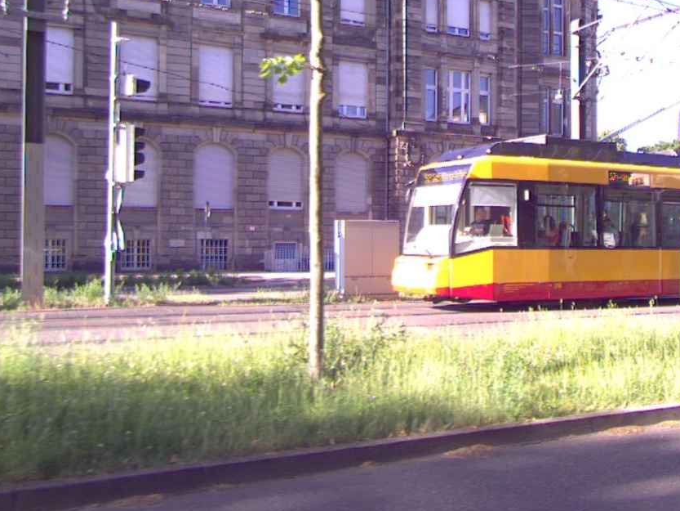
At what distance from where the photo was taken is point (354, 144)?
1592 inches

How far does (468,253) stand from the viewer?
15.5 meters

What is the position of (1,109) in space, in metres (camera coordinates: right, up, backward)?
(-13.81, 5.79, -33.76)

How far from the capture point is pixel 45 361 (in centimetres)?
655

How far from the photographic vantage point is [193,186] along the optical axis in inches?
1472

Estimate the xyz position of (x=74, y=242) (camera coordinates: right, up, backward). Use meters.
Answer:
(-11.22, 0.57, -35.05)

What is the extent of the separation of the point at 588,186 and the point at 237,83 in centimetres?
2218

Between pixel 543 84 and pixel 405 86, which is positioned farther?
pixel 543 84

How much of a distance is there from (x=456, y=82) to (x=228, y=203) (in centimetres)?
1367

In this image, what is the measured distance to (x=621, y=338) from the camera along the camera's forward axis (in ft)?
27.9

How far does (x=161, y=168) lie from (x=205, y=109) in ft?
11.2

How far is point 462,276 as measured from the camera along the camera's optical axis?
1548cm

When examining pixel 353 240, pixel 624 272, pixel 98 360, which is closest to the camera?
pixel 98 360

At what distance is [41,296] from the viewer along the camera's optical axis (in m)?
15.5

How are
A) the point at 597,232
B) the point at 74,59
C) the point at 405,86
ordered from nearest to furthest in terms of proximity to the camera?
the point at 597,232 → the point at 74,59 → the point at 405,86

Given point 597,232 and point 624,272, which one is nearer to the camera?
point 624,272

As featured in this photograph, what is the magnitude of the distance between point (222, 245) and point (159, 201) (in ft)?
12.0

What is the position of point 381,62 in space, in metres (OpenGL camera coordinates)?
(2.17, 9.47, -40.81)

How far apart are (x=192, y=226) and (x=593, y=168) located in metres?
23.9

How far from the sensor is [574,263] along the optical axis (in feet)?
53.2

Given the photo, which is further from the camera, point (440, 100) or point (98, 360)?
point (440, 100)

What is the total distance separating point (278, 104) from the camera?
128ft

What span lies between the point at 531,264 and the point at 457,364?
9247mm
